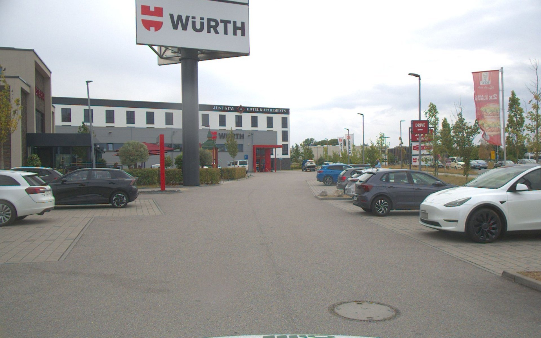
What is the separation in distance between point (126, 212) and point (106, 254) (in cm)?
815

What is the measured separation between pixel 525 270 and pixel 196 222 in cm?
889

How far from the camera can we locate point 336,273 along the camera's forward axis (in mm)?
6669

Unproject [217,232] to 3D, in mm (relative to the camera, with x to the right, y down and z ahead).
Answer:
(-1367, 1520, 10924)

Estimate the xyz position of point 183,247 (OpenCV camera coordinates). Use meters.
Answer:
(-1.79, 1.52, 8.91)

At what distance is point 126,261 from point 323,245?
372 centimetres

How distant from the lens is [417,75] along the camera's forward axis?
22913mm

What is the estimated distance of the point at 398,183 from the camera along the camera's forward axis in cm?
1470

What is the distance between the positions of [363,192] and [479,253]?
6808 millimetres

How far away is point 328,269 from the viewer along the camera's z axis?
6.95 meters

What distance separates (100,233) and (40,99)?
31865mm

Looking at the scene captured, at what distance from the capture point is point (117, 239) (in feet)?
32.4

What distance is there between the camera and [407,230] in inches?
441

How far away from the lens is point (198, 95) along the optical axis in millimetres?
33455

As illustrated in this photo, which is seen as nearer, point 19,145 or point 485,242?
point 485,242

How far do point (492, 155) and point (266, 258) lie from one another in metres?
80.4

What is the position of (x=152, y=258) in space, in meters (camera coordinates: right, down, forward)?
(-2.08, 1.50, 7.73)

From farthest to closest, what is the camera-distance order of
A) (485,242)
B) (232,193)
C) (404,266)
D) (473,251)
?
(232,193) > (485,242) > (473,251) > (404,266)

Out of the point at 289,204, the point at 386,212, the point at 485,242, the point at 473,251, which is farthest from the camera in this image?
the point at 289,204

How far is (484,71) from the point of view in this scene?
24.8m

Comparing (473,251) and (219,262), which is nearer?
(219,262)

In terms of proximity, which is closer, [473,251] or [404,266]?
[404,266]

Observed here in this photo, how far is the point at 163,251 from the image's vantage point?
27.9ft
